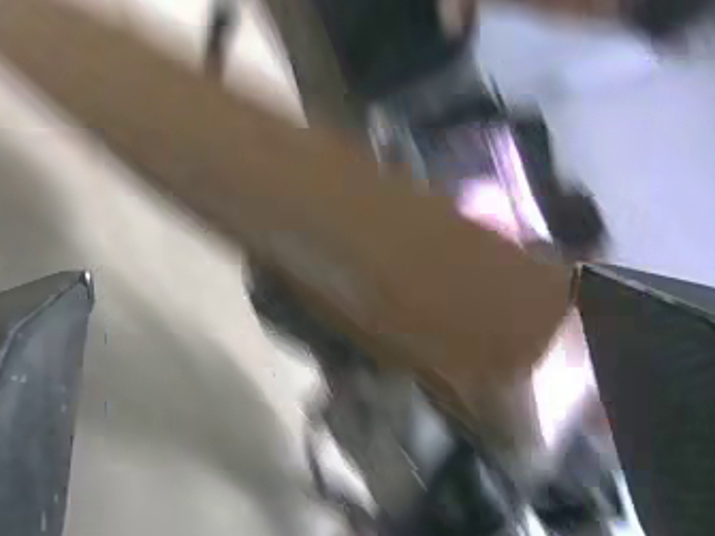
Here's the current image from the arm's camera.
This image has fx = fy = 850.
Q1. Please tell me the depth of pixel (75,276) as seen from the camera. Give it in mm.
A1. 91 millimetres

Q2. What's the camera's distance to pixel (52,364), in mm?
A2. 82 millimetres

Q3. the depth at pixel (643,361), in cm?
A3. 9.4 centimetres

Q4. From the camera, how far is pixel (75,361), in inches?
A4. 3.6 inches

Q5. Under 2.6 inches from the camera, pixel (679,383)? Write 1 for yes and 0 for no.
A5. 0

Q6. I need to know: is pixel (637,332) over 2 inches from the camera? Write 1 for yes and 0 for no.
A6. 1

